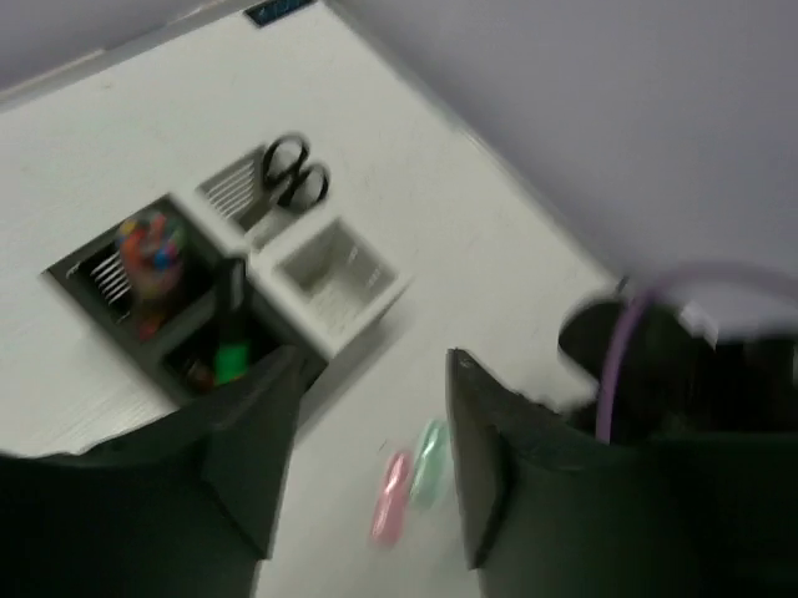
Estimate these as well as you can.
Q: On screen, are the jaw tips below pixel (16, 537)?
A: no
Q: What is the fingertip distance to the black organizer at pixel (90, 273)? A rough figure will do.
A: roughly 12 inches
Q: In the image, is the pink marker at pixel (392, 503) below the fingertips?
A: yes
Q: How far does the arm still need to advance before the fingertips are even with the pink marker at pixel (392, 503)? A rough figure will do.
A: roughly 3 inches
